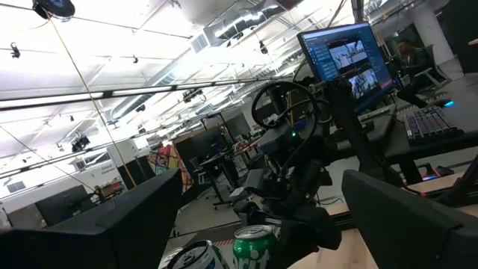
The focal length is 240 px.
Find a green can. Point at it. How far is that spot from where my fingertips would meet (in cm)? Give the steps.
Where the fingertips would meet: at (263, 179), depth: about 11.0 cm
Green can: at (256, 240), depth: about 33.2 cm
Forward = object depth - fingertip depth = 33.2 - 11.0 = 22.2 cm
Right of the fingertips: about 1.1 cm
Down from the fingertips: about 12.3 cm
Total distance = sqrt(forward^2 + right^2 + down^2) = sqrt(22.2^2 + 1.1^2 + 12.3^2) = 25.4 cm
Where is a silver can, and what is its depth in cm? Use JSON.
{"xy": [199, 257], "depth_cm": 26.7}
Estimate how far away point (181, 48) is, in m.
4.223
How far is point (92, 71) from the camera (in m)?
3.540
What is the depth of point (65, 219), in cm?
269.1
